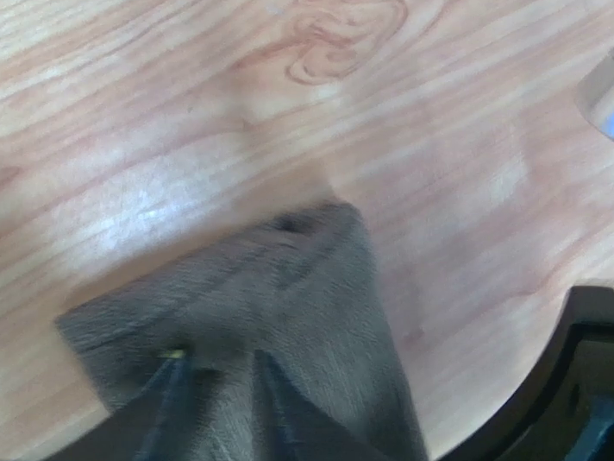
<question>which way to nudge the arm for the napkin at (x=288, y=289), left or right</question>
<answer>Right!</answer>
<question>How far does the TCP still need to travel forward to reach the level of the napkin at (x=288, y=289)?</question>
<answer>Estimated 2.8 centimeters.</answer>
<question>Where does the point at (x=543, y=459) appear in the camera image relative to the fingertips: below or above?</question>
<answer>The point at (x=543, y=459) appears below the fingertips in the camera image.</answer>
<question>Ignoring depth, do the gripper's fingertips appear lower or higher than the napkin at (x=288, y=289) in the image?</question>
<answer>The gripper's fingertips are lower in the image.</answer>
